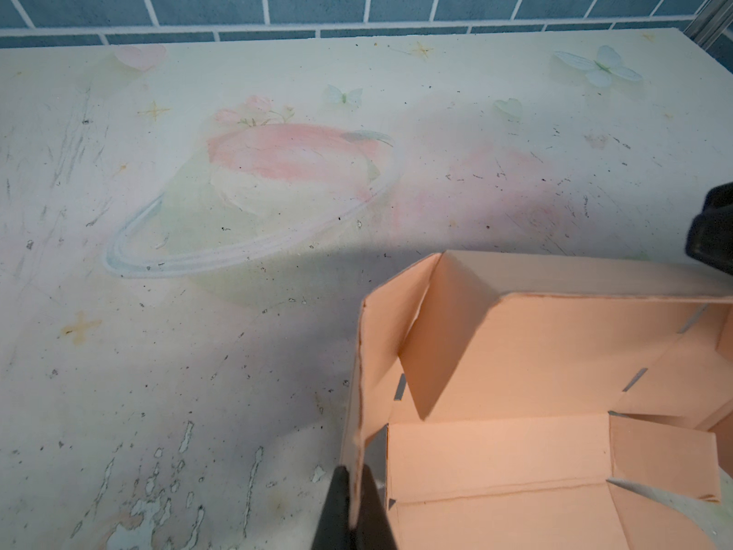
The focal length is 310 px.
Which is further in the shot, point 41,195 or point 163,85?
point 163,85

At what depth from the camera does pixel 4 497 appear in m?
0.150

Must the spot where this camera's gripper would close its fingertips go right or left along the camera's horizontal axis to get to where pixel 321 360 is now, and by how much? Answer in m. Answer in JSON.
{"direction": "left", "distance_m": 0.027}

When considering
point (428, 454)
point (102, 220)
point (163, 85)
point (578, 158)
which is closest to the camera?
point (428, 454)

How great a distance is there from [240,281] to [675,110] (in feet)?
1.890

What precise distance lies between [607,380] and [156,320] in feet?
0.916

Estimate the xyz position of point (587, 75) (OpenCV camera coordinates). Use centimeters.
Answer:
(29.5, -24.9, 44.8)

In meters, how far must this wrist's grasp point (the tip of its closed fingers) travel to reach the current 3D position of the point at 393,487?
0.094

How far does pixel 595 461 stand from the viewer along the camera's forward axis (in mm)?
192

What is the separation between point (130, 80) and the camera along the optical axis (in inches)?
12.50

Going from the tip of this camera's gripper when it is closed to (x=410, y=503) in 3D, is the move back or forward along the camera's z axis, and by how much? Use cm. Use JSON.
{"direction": "forward", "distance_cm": 7.4}

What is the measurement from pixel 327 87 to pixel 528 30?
0.357m

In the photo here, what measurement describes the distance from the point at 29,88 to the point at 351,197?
1.077ft

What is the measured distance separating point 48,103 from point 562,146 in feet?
1.724

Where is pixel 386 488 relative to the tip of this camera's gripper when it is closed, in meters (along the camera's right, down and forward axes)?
(0.015, 0.054, 0.073)

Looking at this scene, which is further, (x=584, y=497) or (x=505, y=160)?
(x=505, y=160)

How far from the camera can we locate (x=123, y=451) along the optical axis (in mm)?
168

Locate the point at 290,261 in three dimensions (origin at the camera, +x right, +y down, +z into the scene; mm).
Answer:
(-61, -9, 243)

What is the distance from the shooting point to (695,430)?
18.7cm

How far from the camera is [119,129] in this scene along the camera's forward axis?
0.284 m

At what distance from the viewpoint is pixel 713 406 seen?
0.181 m

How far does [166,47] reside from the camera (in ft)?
1.154

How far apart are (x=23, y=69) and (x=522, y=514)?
1.821 feet

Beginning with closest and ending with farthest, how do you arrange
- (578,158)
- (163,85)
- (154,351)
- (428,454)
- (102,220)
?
(428,454) → (154,351) → (102,220) → (163,85) → (578,158)

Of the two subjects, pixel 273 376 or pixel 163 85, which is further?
pixel 163 85

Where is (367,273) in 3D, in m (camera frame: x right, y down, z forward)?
(-0.001, 0.000, 0.248)

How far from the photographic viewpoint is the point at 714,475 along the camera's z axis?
0.172 meters
